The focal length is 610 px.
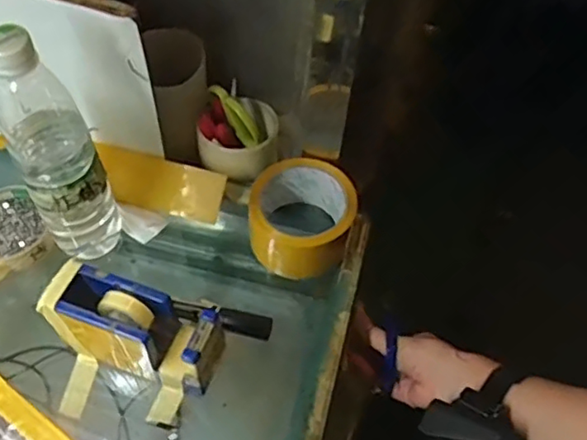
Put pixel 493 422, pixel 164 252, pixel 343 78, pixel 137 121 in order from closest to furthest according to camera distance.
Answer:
pixel 493 422 < pixel 343 78 < pixel 137 121 < pixel 164 252

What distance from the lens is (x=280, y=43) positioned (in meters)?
0.597

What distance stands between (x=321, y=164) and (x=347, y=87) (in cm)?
9.4

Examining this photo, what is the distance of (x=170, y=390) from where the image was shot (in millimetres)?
494

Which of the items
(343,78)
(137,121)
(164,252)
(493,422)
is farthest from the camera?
(164,252)

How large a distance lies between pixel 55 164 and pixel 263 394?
1.143 feet

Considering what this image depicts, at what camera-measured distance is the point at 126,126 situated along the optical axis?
0.584 meters

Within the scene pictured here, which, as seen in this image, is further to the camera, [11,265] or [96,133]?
[96,133]

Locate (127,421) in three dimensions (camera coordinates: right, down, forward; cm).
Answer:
(-18.5, 22.5, 65.2)

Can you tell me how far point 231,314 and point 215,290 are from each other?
0.239 m

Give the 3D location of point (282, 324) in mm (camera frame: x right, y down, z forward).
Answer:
(-14, 127, 728)

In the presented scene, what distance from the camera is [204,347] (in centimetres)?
44.0

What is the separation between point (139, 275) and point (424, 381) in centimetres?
39.3

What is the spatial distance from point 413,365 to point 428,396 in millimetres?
30

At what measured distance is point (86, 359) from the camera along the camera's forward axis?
19.96 inches

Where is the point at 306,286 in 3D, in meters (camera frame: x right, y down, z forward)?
(0.016, 0.085, 0.759)

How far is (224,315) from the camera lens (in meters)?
0.521

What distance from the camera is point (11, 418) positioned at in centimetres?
47.1

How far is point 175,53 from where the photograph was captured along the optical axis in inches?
25.80

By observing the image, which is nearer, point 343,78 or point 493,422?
point 493,422

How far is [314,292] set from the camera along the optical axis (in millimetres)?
759

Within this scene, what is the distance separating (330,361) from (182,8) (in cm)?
38.9
